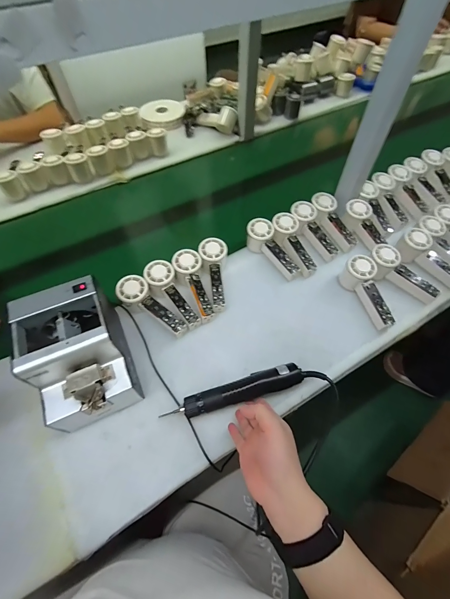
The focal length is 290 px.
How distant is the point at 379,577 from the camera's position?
0.963 feet

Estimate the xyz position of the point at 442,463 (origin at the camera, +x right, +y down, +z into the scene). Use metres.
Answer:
(0.632, 0.477, 0.830)

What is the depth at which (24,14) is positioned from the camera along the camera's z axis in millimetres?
242

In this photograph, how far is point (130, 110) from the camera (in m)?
0.927

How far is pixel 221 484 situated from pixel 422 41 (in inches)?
32.65

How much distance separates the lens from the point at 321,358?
52.0 cm

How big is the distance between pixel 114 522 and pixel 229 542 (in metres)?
0.235

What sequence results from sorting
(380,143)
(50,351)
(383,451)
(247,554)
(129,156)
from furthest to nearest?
(383,451)
(129,156)
(380,143)
(247,554)
(50,351)

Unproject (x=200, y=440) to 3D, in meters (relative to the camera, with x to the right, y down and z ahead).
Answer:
(-0.039, 0.219, 0.442)

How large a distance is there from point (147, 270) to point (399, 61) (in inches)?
22.02

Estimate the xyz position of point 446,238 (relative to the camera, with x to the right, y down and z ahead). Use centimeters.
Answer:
(49.9, -13.7, 64.2)

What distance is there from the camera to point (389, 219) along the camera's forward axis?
673 mm

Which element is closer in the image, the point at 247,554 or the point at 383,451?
the point at 247,554

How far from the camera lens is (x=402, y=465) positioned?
89.8 centimetres

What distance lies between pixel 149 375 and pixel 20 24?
0.448 metres

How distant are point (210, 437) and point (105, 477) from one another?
0.163 metres

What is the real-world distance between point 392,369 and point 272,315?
1.009 meters

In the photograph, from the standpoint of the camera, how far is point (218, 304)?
0.552 meters

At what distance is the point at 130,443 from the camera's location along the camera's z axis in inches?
17.48

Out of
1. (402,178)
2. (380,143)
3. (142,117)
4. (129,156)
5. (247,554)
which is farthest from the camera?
(142,117)

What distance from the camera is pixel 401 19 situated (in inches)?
17.39

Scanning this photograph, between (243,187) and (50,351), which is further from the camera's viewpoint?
(243,187)

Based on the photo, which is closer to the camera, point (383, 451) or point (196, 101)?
point (196, 101)
